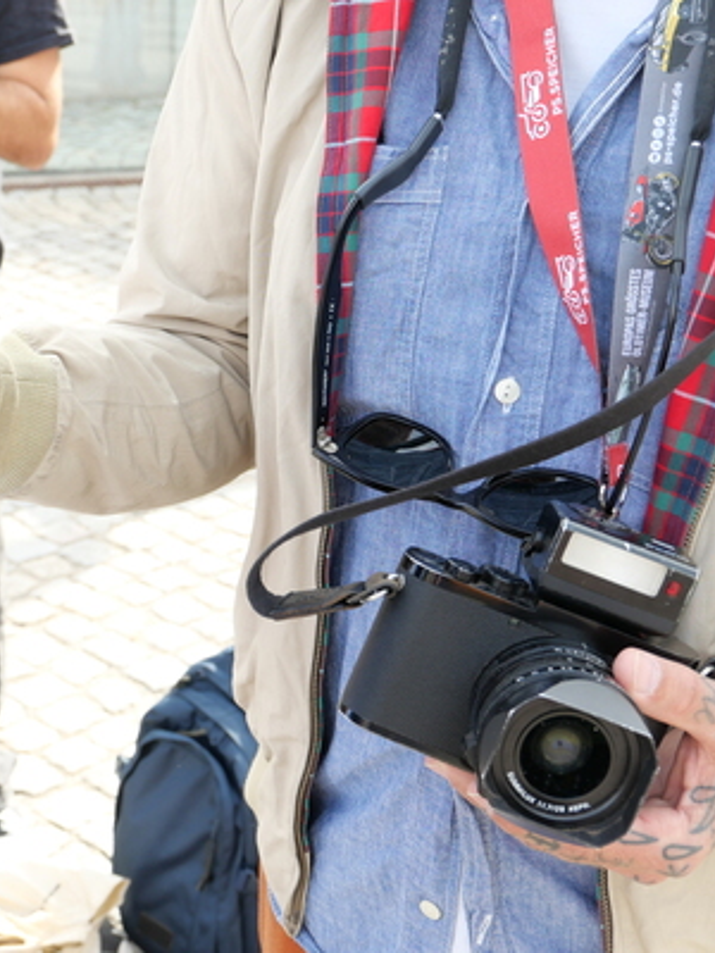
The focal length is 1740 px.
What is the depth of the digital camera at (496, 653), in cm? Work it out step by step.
Opposite edges: (380, 606), (664, 735)
Actual span ≈ 12.3 cm
Span in pixels = √((664 − 380)² + (735 − 606)²) = 312 px
Depth = focal length × actual span ÷ span in pixels = 1740 × 12.3 ÷ 312 = 68.6 cm
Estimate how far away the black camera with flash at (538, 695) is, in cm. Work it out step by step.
Opposite edges: (381, 604), (666, 732)
Actual span ≈ 12.3 cm
Span in pixels = √((666 − 381)² + (732 − 604)²) = 312 px
Depth = focal length × actual span ÷ span in pixels = 1740 × 12.3 ÷ 312 = 68.6 cm
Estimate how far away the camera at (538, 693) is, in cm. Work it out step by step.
Opposite edges: (381, 603), (665, 730)
Actual span ≈ 12.3 cm
Span in pixels = √((665 − 381)² + (730 − 603)²) = 311 px
Depth = focal length × actual span ÷ span in pixels = 1740 × 12.3 ÷ 311 = 68.8 cm
